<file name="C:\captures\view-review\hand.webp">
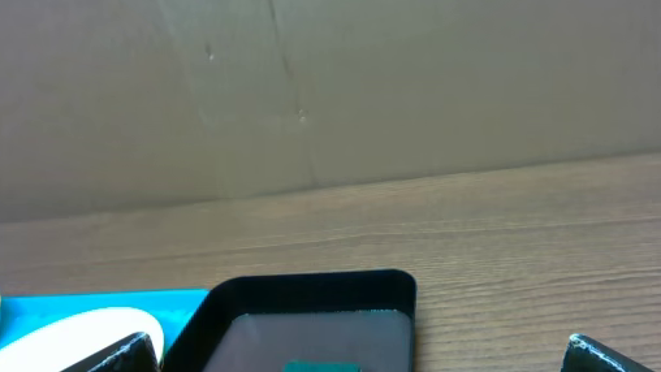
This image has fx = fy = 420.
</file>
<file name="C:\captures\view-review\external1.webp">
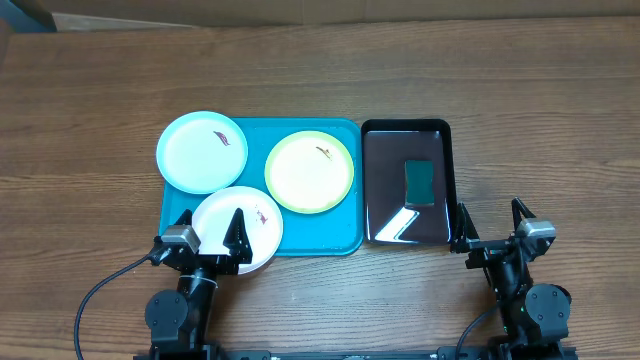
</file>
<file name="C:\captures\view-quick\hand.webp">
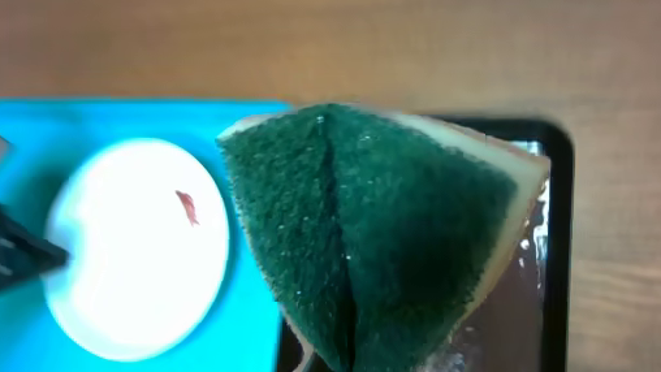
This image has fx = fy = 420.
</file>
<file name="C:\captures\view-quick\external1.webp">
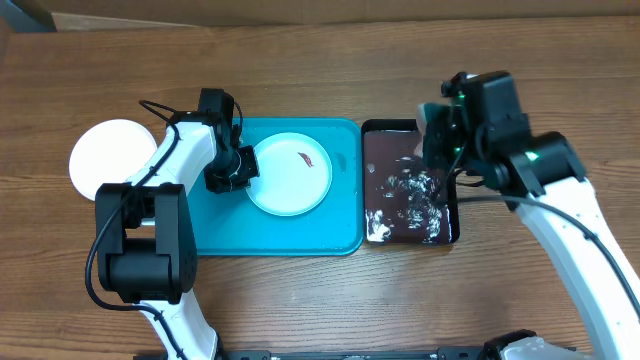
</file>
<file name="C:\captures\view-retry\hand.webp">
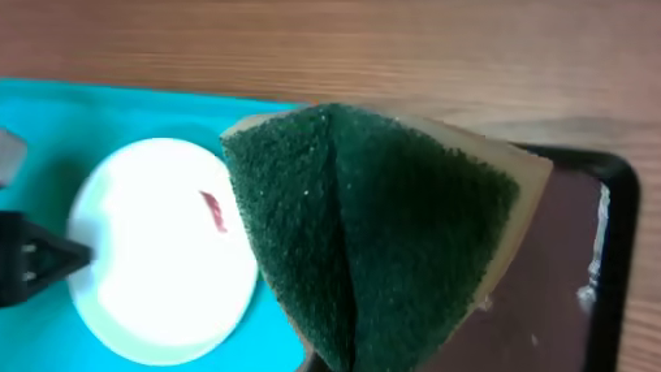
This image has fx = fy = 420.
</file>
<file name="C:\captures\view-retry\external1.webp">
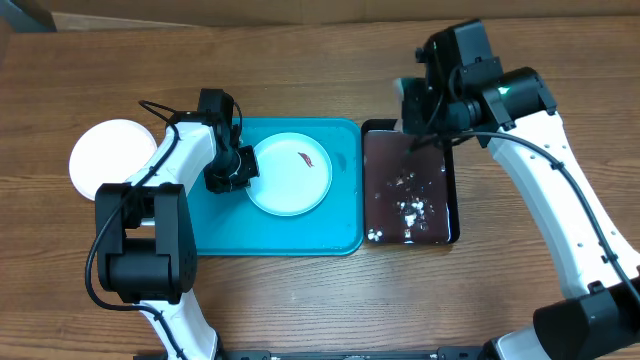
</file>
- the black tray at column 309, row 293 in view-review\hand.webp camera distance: 0.38 metres
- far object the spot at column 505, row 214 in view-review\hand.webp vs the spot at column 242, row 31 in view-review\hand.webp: The spot at column 242, row 31 in view-review\hand.webp
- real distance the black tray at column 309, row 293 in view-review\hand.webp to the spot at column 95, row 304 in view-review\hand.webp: 0.25 metres
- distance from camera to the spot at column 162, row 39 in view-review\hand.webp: 0.60 metres
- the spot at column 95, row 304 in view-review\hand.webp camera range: 0.47 metres
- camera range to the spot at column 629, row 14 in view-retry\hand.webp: 0.28 metres
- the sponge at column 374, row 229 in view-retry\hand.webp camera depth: 0.07 metres
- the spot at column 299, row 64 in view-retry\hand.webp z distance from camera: 0.36 metres
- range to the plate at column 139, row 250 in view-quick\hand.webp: 0.39 metres
